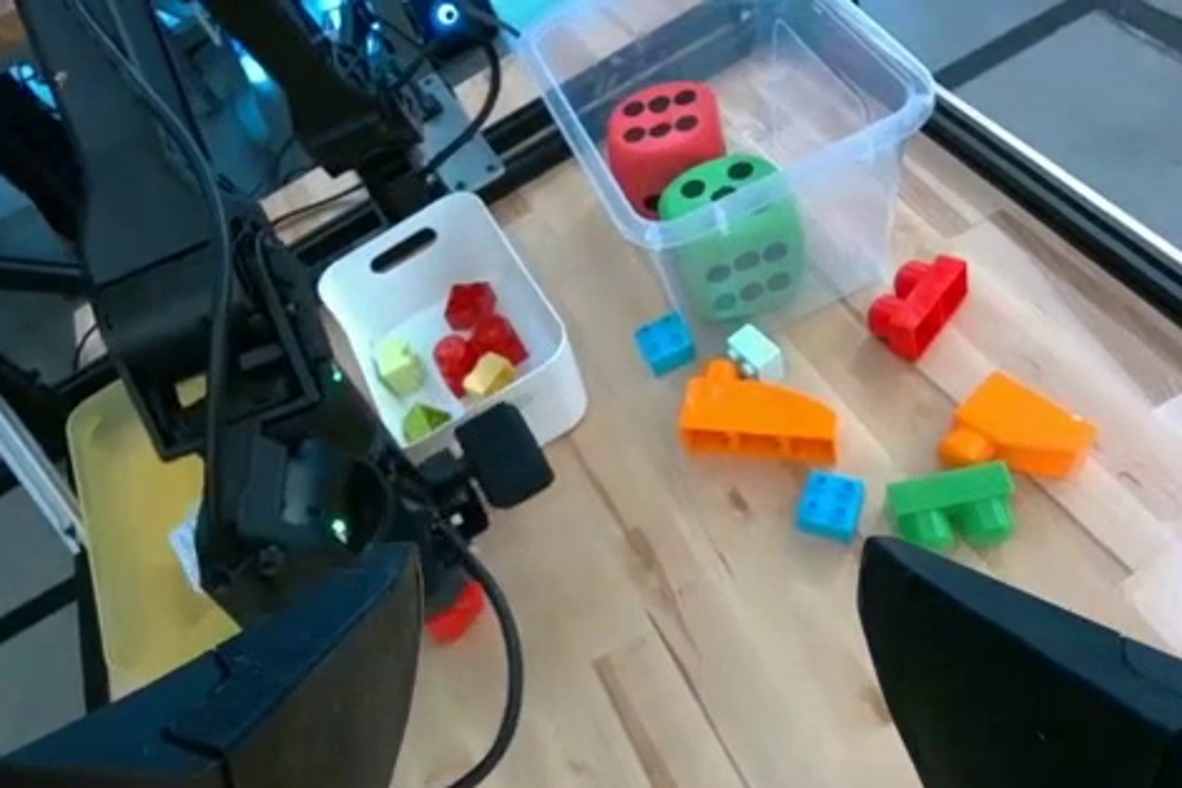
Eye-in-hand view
Input: How wide does the red block at (912, 314) measure (cm)? Answer in JSON.
Output: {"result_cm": 4}
Input: how long is the thing, the red block at (912, 314)
Use cm. Answer in JSON.
Output: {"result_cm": 7}
